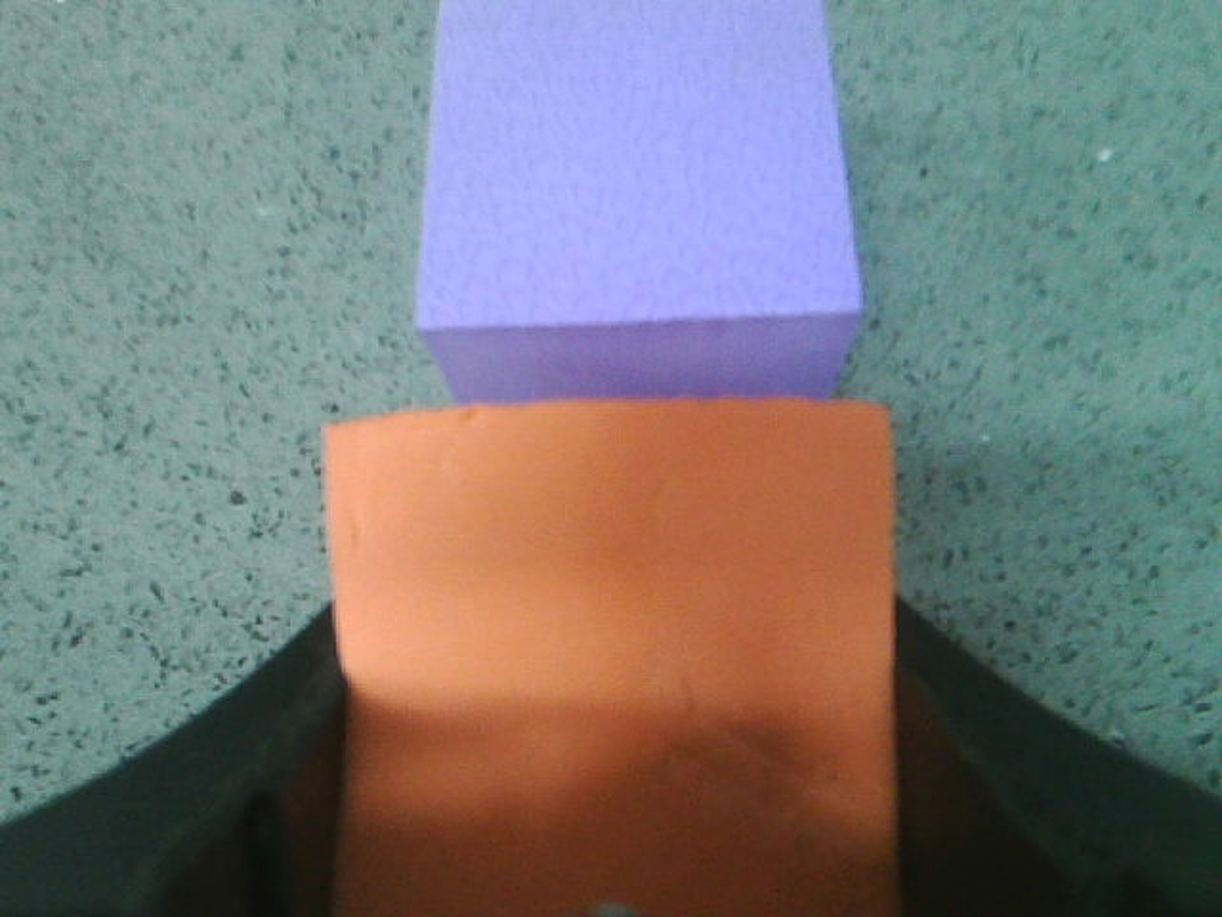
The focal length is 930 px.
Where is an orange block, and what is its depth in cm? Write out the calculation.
Position in the image: (613, 610)
Endpoints: (344, 663), (892, 656)
Size in pixels = √((892 - 344)² + (663 - 656)²) = 548 px
Real size ≈ 5.3 cm
Depth = focal length · real size / size in pixels = 930 · 5.3 / 548 = 9.0 cm
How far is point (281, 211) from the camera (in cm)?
20.9
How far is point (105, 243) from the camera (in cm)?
20.8
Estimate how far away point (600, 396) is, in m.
0.143
